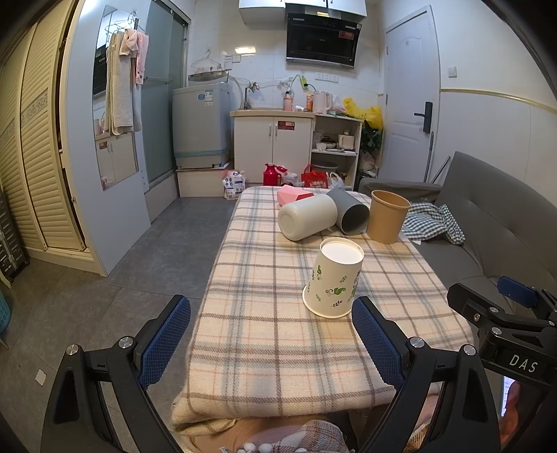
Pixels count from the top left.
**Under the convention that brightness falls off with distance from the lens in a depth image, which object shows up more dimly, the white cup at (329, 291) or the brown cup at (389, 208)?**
the brown cup

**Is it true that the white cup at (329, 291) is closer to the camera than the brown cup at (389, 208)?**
yes

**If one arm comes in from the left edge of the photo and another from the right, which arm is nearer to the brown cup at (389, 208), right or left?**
right

